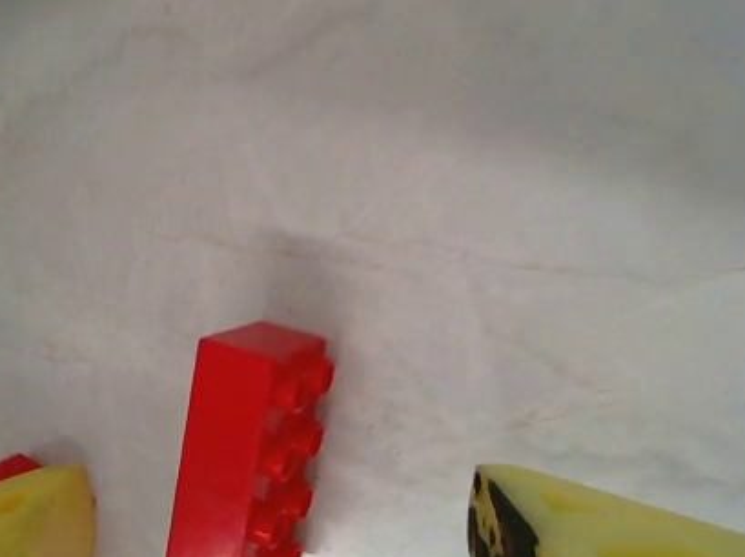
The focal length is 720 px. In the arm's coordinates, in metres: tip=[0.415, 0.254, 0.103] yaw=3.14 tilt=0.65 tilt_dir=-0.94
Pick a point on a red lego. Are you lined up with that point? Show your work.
Red lego: pixel (263, 377)
Spot straight below the gripper: (425, 396)
Error right in the picture ~ -0.028 m
Error up in the picture ~ 0.008 m
Picture right, in the arm's axes = (cos(yaw), sin(yaw)) = (cos(3.14), sin(3.14)) = (-1.000, 0.002)
Picture up, in the arm's axes = (-sin(yaw), cos(yaw)) = (-0.002, -1.000)
Move = error right * picture right + error up * picture up = -0.028 * (-1.000, 0.002) + 0.008 * (-0.002, -1.000) = (0.028, -0.008) m
New position = tip + move = (0.415, 0.254) + (0.028, -0.008) = (0.443, 0.246) m
Distance to move = sqrt(0.028**2 + (-0.008)**2) = 0.029 m
Lined up (within 0.02 m)? 0.029 >= 0.02, so no
